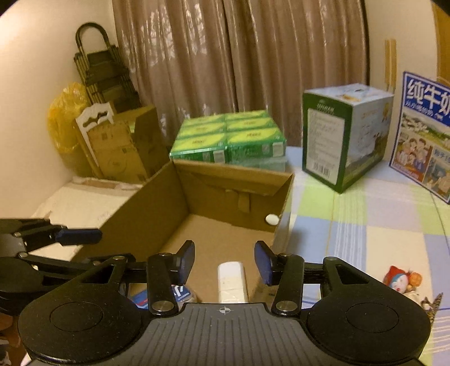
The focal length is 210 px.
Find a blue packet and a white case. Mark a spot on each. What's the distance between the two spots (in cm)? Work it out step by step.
Blue packet: pixel (182, 294), depth ≈ 25.9 cm
White case: pixel (231, 284), depth ≈ 28.4 cm
Difference in the image plane ≈ 6.6 cm
Depth difference = 28.4 − 25.9 = 2.5 cm
Distance = √(difference in the image plane² + depth difference²) = √(6.6² + 2.5²) = 7.1 cm
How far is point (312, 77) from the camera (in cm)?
108.3
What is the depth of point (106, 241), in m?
0.256
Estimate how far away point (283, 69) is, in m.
1.163
